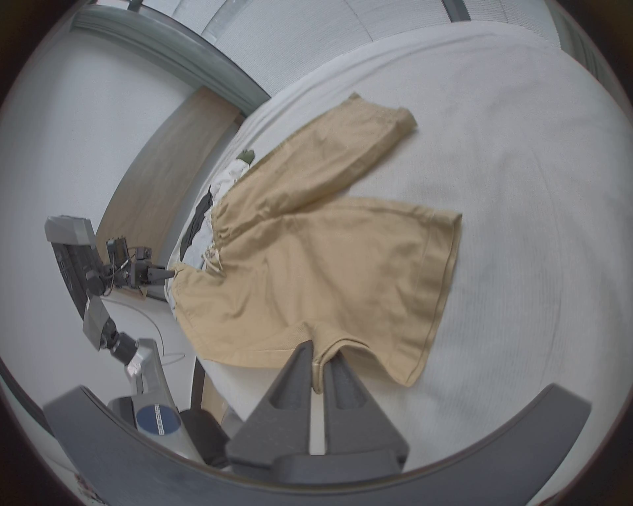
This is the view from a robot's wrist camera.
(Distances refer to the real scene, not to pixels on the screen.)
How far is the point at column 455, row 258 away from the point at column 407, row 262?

Approx. 1.6 inches

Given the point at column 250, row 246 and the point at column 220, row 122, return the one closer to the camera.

The point at column 250, row 246

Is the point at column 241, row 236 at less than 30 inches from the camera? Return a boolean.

True

